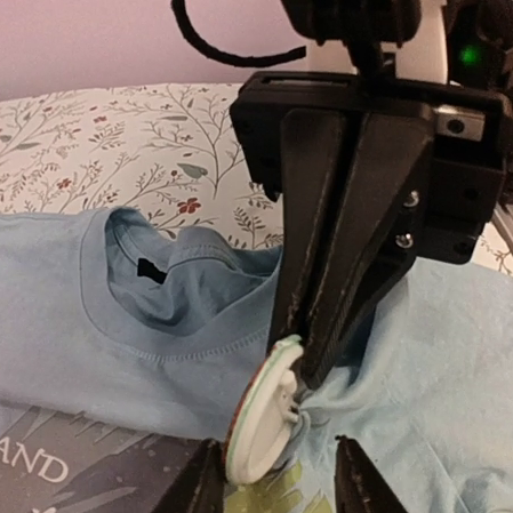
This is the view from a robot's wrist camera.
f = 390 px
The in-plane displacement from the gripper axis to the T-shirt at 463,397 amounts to 101 mm to the right and 63 mm down.
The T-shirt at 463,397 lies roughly 141 mm from the fingertips.
